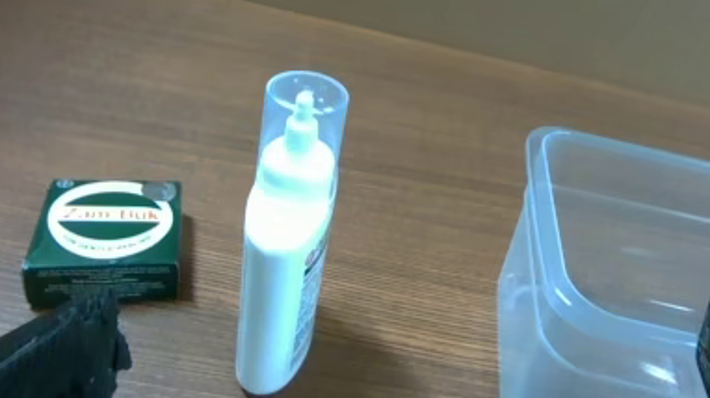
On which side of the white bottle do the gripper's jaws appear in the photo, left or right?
right

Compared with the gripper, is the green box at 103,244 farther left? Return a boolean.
True

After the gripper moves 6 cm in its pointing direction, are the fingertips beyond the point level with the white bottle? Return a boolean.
False

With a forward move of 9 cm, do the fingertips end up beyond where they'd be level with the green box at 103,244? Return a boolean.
False

